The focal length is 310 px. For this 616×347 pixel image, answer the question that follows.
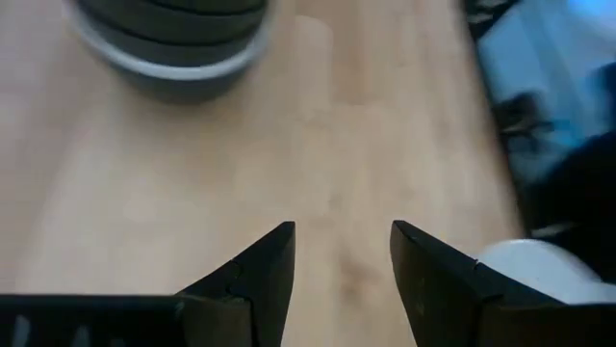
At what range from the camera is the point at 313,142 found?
13.22 inches

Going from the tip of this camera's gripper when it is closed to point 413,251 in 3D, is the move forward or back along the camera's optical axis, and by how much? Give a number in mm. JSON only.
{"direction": "back", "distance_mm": 28}

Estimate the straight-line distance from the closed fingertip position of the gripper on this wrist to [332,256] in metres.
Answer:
0.19

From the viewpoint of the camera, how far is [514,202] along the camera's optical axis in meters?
0.38

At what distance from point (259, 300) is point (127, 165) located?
10.30 inches

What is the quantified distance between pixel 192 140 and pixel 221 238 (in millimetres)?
100

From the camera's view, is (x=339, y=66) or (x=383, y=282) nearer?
(x=383, y=282)

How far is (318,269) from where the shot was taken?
0.28 m

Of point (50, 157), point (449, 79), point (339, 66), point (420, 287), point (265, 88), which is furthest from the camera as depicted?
point (449, 79)

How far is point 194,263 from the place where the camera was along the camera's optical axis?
257 mm

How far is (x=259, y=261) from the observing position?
0.07 metres

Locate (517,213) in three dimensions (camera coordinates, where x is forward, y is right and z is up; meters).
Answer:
(0.377, 0.252, -0.045)

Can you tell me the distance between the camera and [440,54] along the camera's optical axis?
45.6cm

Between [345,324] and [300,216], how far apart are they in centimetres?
10.3

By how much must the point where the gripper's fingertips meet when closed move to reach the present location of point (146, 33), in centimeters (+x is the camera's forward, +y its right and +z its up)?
(9.8, -12.0, 11.5)

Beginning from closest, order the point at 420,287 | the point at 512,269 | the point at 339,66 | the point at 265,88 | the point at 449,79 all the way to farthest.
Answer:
the point at 420,287
the point at 512,269
the point at 265,88
the point at 339,66
the point at 449,79

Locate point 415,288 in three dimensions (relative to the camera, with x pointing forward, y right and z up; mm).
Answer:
(81, 27, -29)

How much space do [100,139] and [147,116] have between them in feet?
0.15

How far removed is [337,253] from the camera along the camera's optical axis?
0.29 m

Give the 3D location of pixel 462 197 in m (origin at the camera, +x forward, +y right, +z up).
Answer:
(0.364, 0.178, -0.024)

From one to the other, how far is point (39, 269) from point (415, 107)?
406 mm

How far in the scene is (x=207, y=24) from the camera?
8.35 inches

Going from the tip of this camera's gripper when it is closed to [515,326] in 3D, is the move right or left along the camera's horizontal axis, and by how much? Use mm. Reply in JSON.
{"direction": "right", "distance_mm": 21}

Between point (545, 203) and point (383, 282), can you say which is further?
point (545, 203)

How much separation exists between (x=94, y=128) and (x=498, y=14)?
635mm

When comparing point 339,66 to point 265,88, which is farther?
point 339,66

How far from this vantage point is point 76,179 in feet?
0.84
